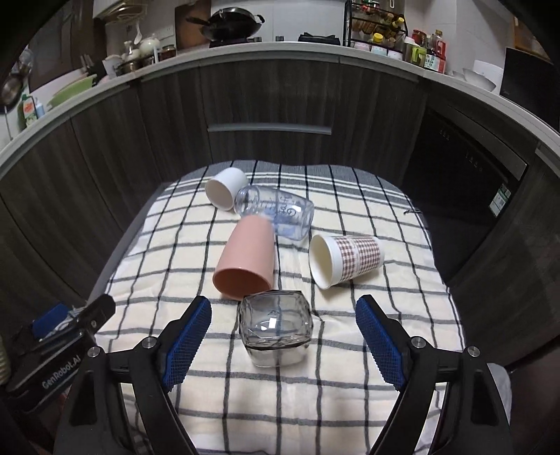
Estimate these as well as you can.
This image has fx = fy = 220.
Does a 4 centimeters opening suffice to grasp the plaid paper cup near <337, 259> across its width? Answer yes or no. no
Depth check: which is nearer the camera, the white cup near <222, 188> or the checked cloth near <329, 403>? It's the checked cloth.
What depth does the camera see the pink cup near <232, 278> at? About 26.3 centimeters from the camera.
